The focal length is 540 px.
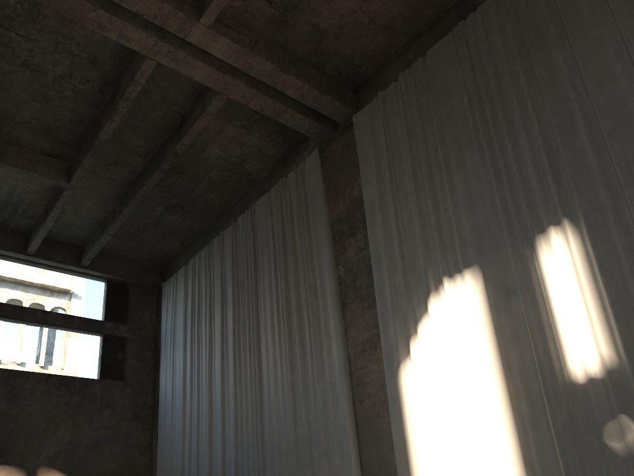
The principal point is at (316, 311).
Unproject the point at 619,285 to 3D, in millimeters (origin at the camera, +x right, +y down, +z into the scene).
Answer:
(3491, -303, 6280)

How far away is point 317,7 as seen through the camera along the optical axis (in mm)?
9363

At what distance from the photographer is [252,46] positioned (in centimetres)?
957

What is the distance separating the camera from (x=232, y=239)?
13947 mm

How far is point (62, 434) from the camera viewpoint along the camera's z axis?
1424cm

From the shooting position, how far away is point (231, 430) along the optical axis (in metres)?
12.2

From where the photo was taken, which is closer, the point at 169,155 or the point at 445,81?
the point at 445,81

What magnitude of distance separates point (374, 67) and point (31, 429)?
11.9m

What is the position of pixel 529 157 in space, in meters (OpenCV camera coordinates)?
(2.93, -2.12, 7.51)

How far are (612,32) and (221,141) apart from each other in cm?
795

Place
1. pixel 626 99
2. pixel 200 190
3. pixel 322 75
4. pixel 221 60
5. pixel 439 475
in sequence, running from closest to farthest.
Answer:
1. pixel 626 99
2. pixel 439 475
3. pixel 221 60
4. pixel 322 75
5. pixel 200 190

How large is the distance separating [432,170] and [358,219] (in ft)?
6.24

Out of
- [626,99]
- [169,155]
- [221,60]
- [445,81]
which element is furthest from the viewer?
[169,155]

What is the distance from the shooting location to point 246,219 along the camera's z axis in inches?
531

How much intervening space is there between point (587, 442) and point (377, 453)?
351 cm

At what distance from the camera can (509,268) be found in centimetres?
748

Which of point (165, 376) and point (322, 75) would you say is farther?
point (165, 376)

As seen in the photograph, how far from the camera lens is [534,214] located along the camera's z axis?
733 centimetres

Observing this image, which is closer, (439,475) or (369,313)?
(439,475)

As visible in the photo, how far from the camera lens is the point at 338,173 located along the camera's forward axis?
11197mm

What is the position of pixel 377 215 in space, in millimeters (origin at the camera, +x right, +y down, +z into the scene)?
(1094, -1725, 9758)

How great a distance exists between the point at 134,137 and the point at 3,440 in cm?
801

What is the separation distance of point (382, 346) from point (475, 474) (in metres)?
2.58
